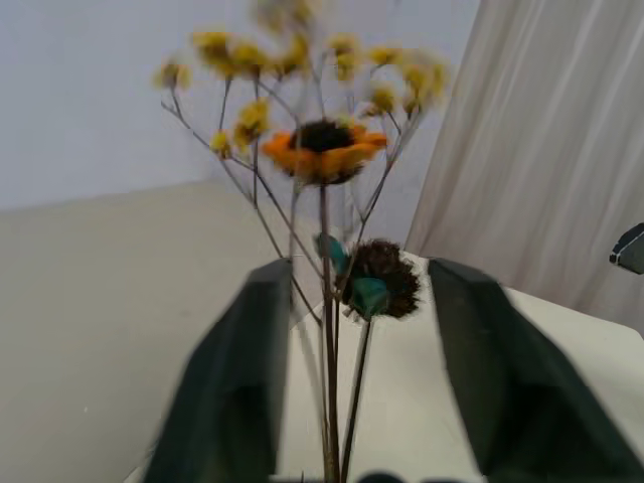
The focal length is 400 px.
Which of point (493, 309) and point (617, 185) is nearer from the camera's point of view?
point (493, 309)

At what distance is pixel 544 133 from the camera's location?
100.4 cm

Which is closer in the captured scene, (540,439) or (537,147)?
(540,439)

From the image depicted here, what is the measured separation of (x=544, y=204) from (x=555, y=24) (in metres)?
0.437

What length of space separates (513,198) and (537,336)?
111.9cm

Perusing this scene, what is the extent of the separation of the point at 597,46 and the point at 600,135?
204 mm

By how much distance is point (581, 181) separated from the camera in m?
0.997

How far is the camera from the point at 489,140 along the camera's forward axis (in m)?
1.063

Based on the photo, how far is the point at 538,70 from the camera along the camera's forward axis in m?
0.975

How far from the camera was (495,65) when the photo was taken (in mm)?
1013

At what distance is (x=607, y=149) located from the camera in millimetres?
958

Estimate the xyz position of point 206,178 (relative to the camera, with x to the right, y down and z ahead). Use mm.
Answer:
(-234, -133, 806)

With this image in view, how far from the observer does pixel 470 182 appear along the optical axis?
1112 mm

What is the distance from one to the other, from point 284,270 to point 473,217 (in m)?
1.131

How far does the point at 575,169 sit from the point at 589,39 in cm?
30.2

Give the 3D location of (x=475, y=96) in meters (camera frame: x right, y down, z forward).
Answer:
(0.410, -0.395, 1.051)

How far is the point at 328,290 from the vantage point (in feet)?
0.456

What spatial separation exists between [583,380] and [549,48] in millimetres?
1138

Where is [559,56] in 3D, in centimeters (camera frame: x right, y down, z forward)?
(57.8, -45.5, 95.0)

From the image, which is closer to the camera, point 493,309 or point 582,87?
point 493,309

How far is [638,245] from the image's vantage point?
204mm
